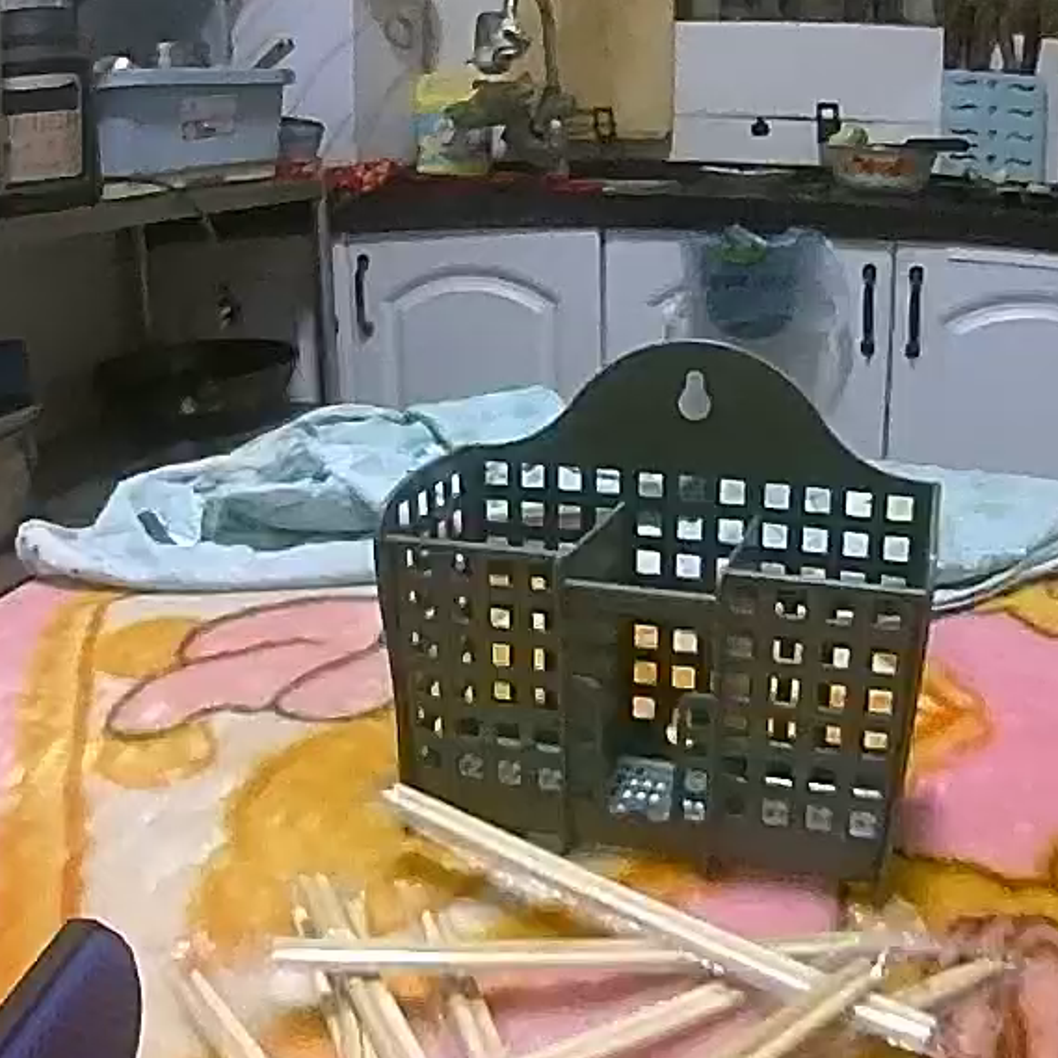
### If you had to point to where the light blue cloth at 281,512 isn't, would you point left or right of centre?
right

### If you guide a person facing the camera toward the light blue cloth at 281,512 by clock directions, with 12 straight ahead, is it closer to 9 o'clock or 3 o'clock?
3 o'clock

